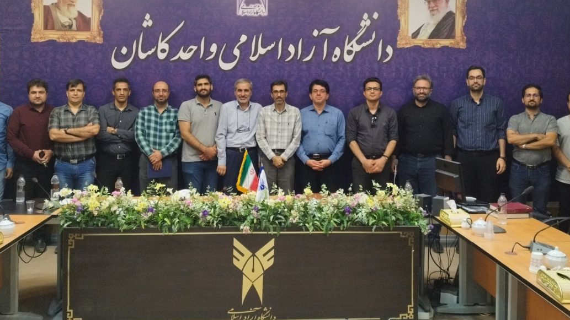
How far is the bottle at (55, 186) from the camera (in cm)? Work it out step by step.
Edges: (54, 173), (53, 199)
Actual size ≈ 21.6 cm
Size in pixels = √((54 − 53)² + (199 − 173)²) = 26 px
Focal length ≈ 570 px
Distance = focal length × actual size / size in pixels = 570 × 21.6 / 26 = 473.5 cm
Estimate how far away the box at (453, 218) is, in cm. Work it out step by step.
Edges: (438, 216), (469, 216)
Actual size ≈ 22.1 cm
Size in pixels = 469 − 438 = 31 px
Distance = focal length × actual size / size in pixels = 570 × 22.1 / 31 = 406.4 cm
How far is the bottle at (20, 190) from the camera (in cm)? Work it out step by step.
Edges: (20, 175), (20, 205)
Actual size ≈ 23.3 cm
Size in pixels = 205 − 175 = 30 px
Distance = focal length × actual size / size in pixels = 570 × 23.3 / 30 = 442.7 cm
